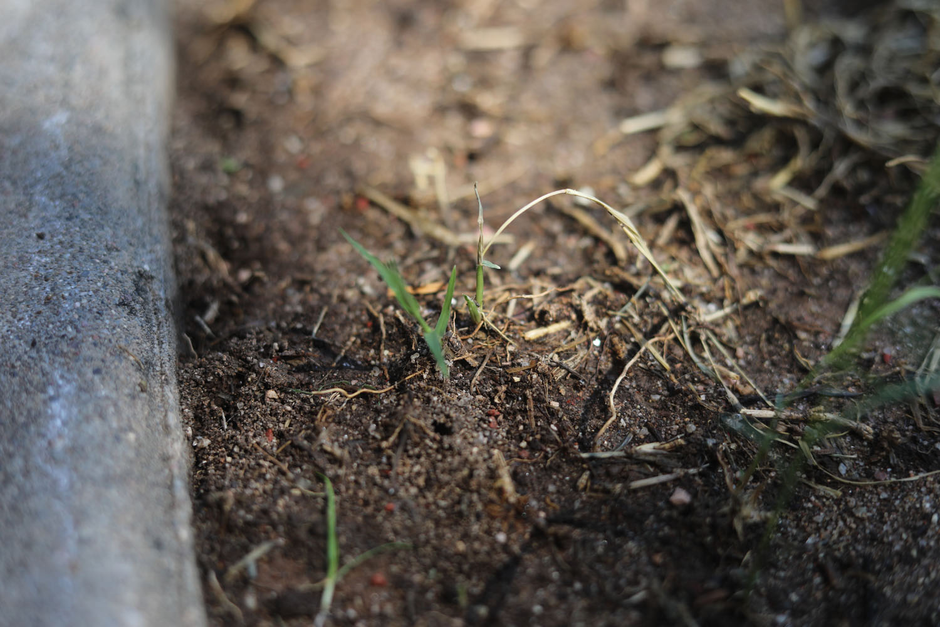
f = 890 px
the green grass blade near (392, 282) - width (centimeters): 0.3
the green grass blade near (392, 282) length estimate (centimeters): 2.6
distance the green grass blade near (392, 282) to the small grass sprout near (413, 302) (centimeters): 0.7
the small grass sprout near (413, 302) actual length (centimeters): 3.6
